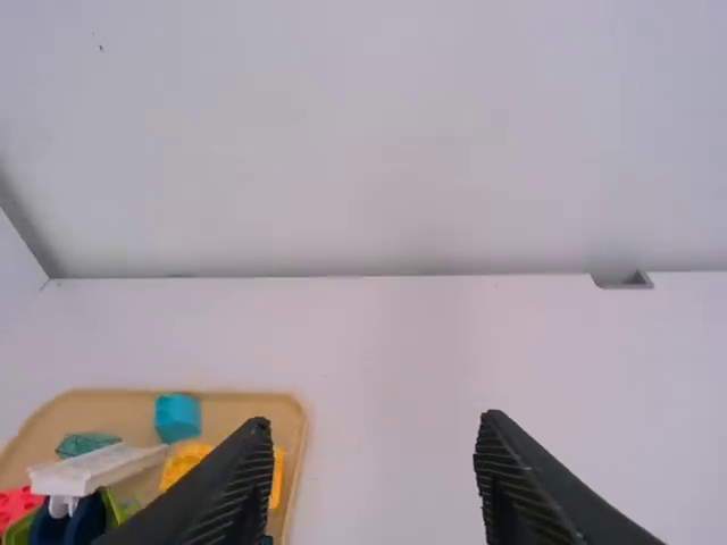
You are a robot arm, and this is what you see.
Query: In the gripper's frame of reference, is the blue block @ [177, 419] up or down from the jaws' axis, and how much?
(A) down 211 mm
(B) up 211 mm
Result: (A)
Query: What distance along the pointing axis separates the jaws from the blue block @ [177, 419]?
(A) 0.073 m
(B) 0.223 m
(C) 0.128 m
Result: (B)
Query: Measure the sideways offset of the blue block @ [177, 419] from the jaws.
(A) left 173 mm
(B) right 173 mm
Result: (A)
